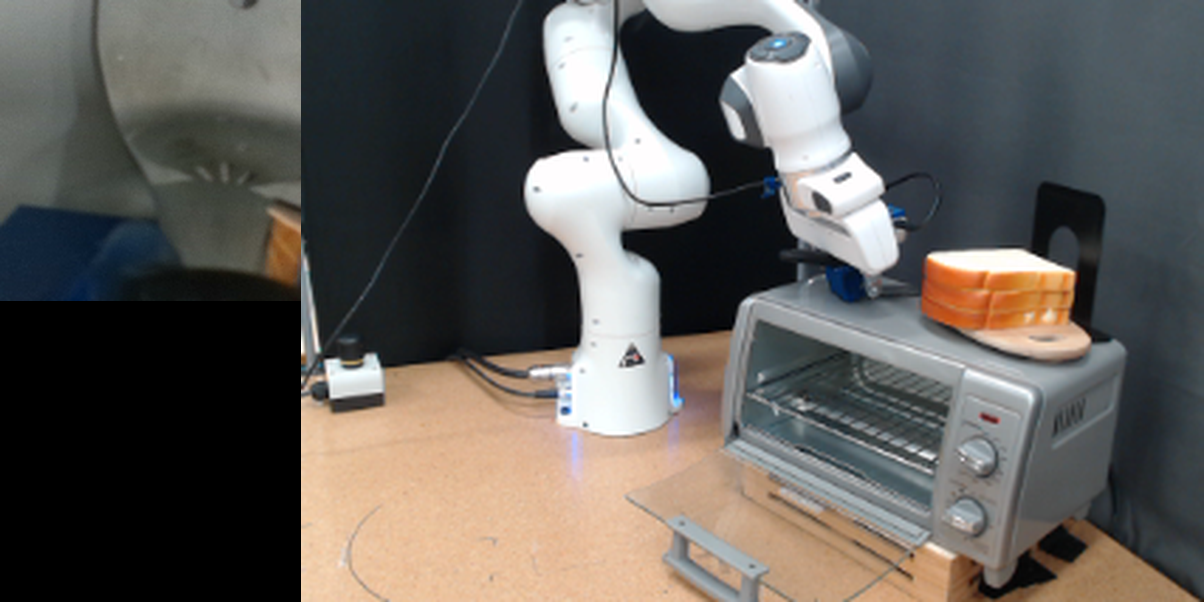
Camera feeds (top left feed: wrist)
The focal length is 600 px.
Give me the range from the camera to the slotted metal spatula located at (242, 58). 4.0 inches
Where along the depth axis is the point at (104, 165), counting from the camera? 4.5 inches
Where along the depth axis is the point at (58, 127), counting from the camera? 4.5 inches
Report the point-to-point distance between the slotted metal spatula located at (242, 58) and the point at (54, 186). 1.7 inches
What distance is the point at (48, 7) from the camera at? 4.5 inches
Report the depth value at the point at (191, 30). 4.0 inches
